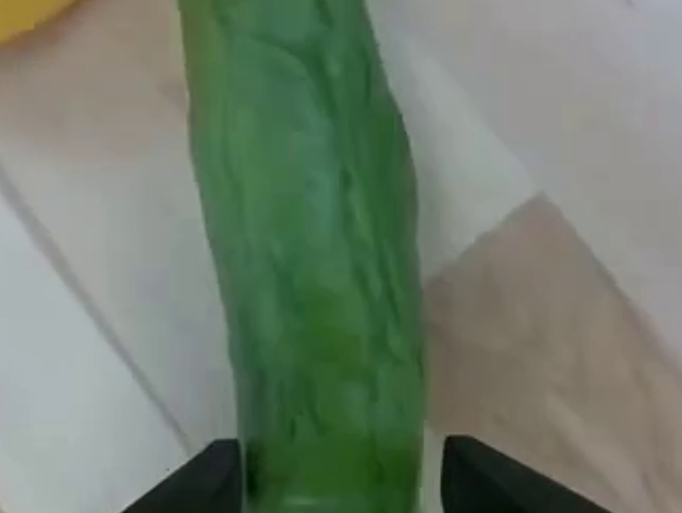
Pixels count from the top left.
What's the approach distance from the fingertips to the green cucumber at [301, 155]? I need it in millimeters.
16 millimeters

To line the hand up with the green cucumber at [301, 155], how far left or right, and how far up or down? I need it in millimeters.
left 6 millimeters; up 47 millimeters

